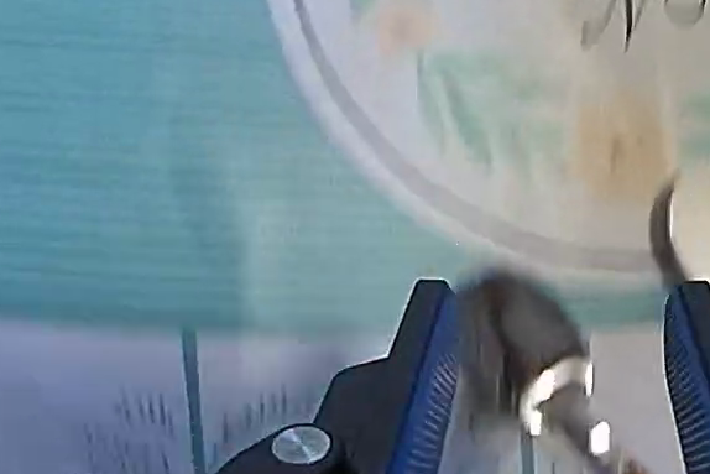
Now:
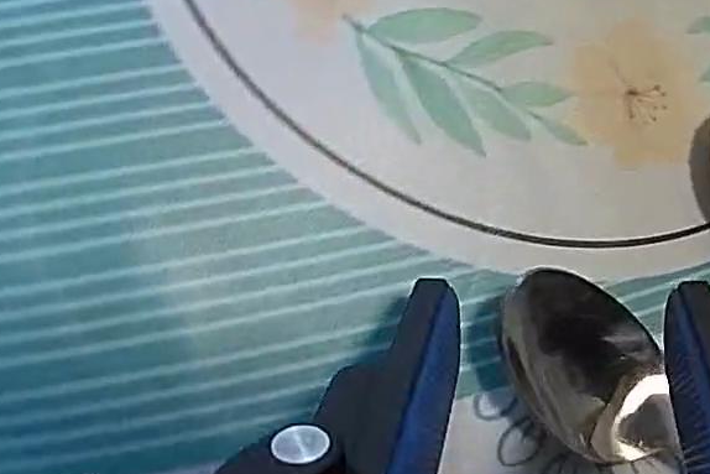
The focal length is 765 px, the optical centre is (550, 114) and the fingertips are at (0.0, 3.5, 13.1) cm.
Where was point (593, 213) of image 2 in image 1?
[565, 232]
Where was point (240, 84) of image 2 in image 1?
[326, 90]
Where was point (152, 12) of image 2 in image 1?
[275, 22]
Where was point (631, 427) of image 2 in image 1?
[552, 400]
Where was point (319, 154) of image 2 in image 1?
[370, 150]
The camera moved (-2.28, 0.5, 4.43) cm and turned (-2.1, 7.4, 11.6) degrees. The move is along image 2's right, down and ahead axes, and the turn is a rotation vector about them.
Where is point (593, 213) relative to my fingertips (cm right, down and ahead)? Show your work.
Match in image 1: (565, 232)
Lens distortion: small
Corrected for the turn = (565, 232) rotated by (2.1, -7.4, -11.6) degrees = (487, 209)
Parallax in x = 487 - 593 = -106 px
Pixels from centre = 487 - 550 = -63 px
Depth = (focal length * move right - pixels from centre * move ahead) / parallax = (765 * (-2.28) - (-63) * 4.43) / (-106) = (-1744.2 - (-279.09)) / (-106) = -1465.11 / (-106) = 13.8 cm
Right of the camera = (x - centre x) * depth / focal length = (593 - 550) * 13.8 / 765 = 0.8 cm
Down from the camera = (y - centre y) * depth / focal length = (213 - 114) * 13.8 / 765 = 1.8 cm
From the fingertips = (right, down, depth) - fingertips = (0.8, 1.8, 13.8) - (0.0, 3.5, 13.1) = (0.8, -1.7, 0.7) cm
Between the fingers? maybe
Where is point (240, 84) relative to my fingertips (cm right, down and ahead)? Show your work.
Match in image 1: (326, 90)
Lens distortion: too large to triangulate
Depth by eye ~ 11.7 cm
Right of the camera ~ -5.0 cm
Down from the camera ~ -0.5 cm
From the fingertips = (right, down, depth) - fingertips = (-5.0, -0.5, 11.7) - (0.0, 3.5, 13.1) = (-5.0, -4.0, -1.4) cm
Between the fingers? no
